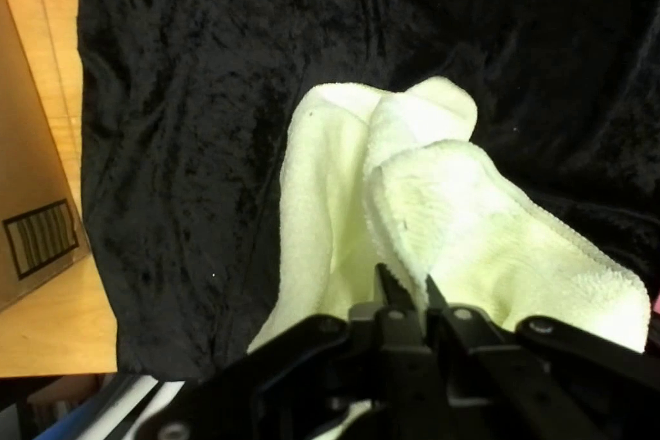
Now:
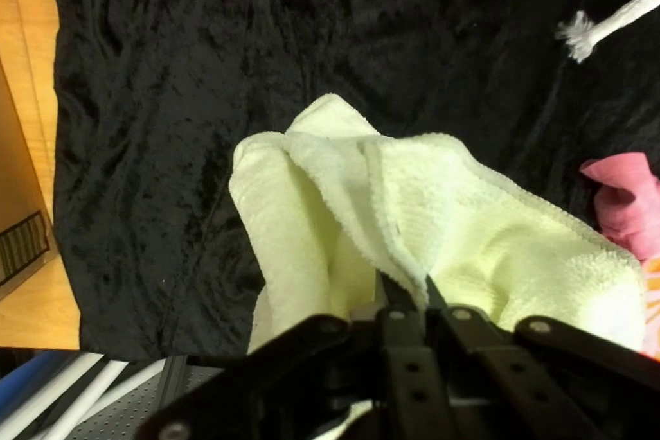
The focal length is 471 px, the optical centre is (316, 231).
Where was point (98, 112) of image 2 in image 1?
[129, 74]
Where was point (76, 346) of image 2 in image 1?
[113, 367]
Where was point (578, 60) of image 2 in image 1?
out of view
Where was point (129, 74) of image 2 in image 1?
[162, 25]
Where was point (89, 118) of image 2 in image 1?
[119, 82]
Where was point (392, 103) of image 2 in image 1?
[472, 26]
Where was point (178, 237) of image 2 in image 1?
[229, 219]
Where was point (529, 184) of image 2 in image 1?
[645, 108]
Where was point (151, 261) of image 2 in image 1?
[197, 251]
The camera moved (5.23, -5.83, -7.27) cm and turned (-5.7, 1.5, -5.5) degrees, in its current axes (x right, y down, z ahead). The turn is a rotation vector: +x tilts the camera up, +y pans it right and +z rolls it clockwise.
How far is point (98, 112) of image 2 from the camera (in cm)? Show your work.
Match in image 1: (129, 74)
Lens distortion: small
With the camera's turn undone = (129, 74) rotated by (5.7, -1.5, 5.5) degrees = (126, -1)
Disparity in y = -1 - 112 = -113 px
Pixels from centre = -1 - 231 = -232 px
Depth = (focal length · move down - pixels from centre · move ahead) / disparity = (471 · (-5.83) - (-232) · (-7.27)) / (-113) = (-2745.93 - 1686.64) / (-113) = -4432.57 / (-113) = 39.2 cm
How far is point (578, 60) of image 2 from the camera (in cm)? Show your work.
Match in image 1: out of view, so can't triangulate
Estimated depth ≈ 37.4 cm
